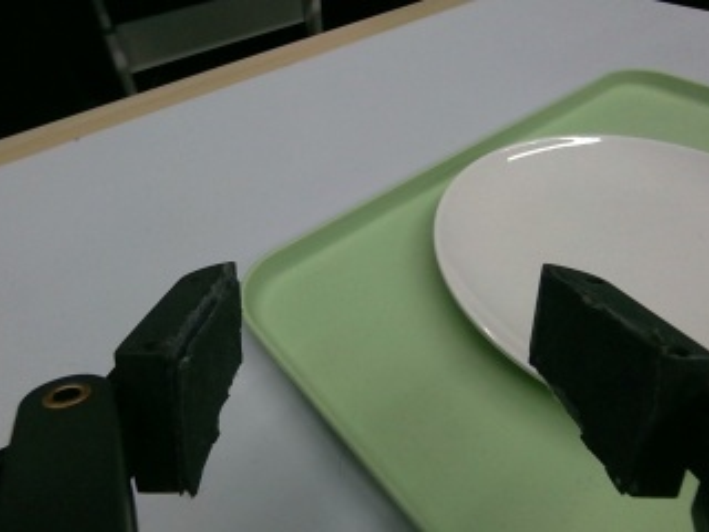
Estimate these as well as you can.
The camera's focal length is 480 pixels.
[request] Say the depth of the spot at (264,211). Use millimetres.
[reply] about 302 mm
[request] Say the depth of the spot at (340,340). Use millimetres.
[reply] about 224 mm
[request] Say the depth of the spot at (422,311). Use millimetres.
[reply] about 235 mm
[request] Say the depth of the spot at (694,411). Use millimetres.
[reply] about 70 mm
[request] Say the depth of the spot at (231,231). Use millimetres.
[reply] about 289 mm
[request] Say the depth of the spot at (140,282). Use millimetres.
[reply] about 262 mm
